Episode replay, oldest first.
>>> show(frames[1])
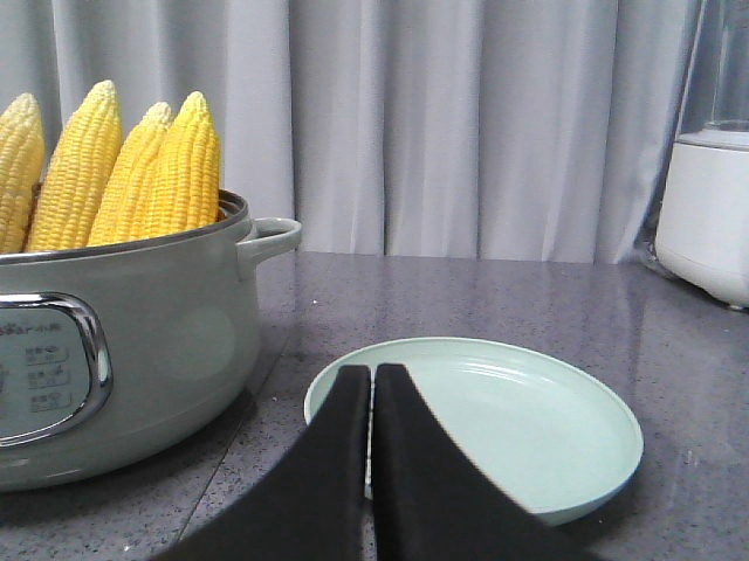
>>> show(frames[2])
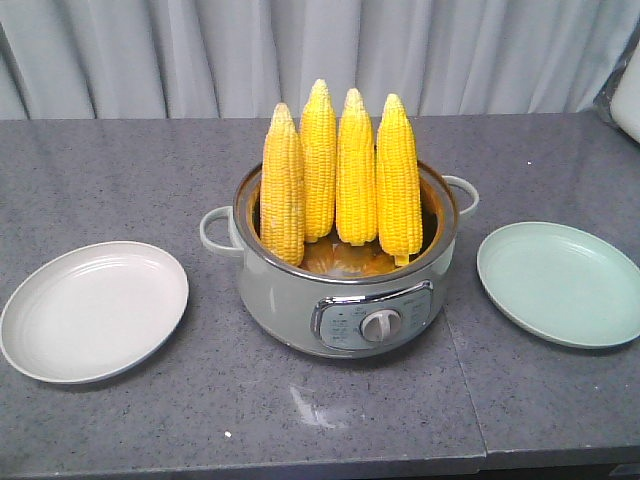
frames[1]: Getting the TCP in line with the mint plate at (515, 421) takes 94mm right and 158mm down.
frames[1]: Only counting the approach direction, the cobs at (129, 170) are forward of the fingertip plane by 321mm.
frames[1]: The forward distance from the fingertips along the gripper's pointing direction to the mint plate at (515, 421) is 208mm.
